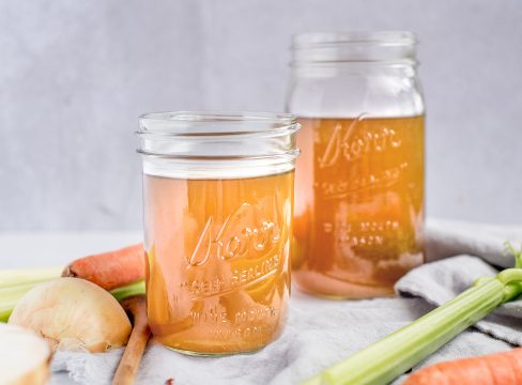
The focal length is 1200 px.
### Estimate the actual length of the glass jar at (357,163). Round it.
I'd put the glass jar at (357,163) at 17 centimetres.

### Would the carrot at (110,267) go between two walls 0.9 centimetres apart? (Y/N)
N

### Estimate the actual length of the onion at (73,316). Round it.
It measures roughly 7 centimetres.

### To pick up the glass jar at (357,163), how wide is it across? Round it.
Close to 8 centimetres.

